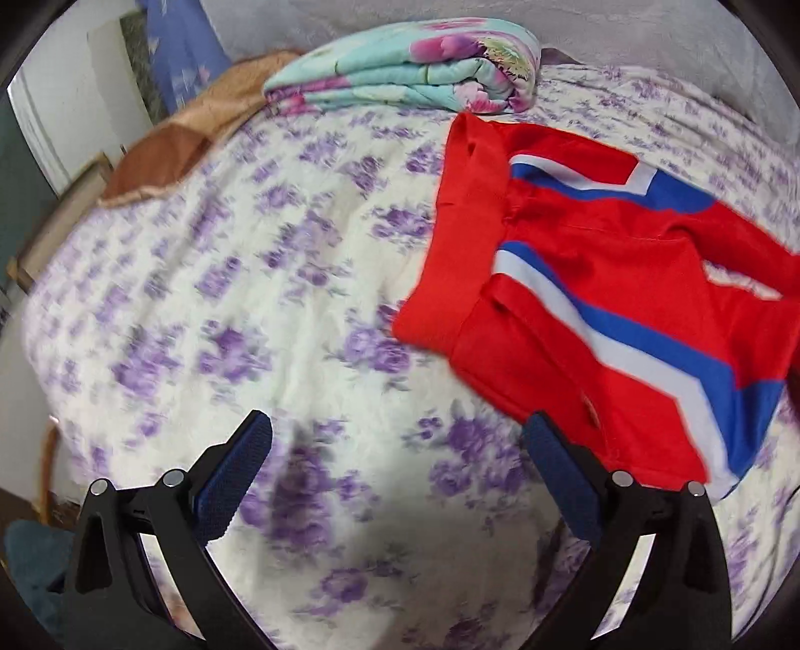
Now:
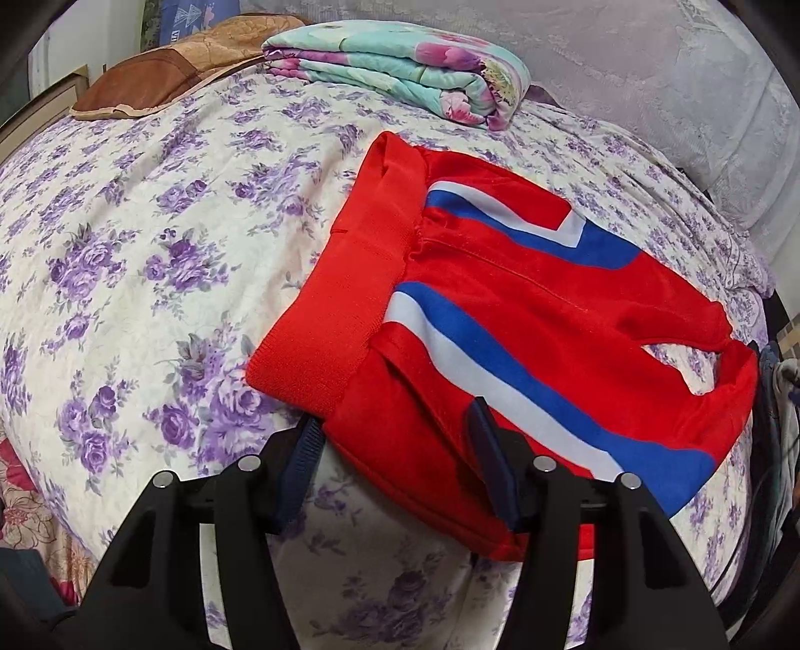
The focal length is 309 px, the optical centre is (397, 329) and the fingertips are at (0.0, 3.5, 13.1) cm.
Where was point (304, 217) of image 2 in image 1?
[328, 284]
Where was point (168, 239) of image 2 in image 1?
[211, 332]
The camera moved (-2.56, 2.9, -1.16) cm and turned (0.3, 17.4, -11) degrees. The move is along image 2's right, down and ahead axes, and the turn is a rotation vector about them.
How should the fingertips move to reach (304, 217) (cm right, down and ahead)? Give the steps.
Same point in image 1: (328, 284)
Lens distortion: too large to triangulate
Depth by eye ≈ 17.6 cm
Right of the camera ≈ -5.8 cm
Down from the camera ≈ -6.9 cm
Offset = (right, down, depth) − fingertips = (-5.8, -6.9, 17.6) − (0.0, 3.5, 13.1) = (-5.8, -10.4, 4.5) cm
Would the fingertips close on that exact spot? no
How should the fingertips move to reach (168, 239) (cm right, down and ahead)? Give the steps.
Same point in image 1: (211, 332)
Lens distortion: too large to triangulate
Depth by eye ≈ 14.8 cm
Right of the camera ≈ -14.4 cm
Down from the camera ≈ -5.6 cm
Offset = (right, down, depth) − fingertips = (-14.4, -5.6, 14.8) − (0.0, 3.5, 13.1) = (-14.4, -9.1, 1.7) cm
Would the fingertips close on that exact spot? no
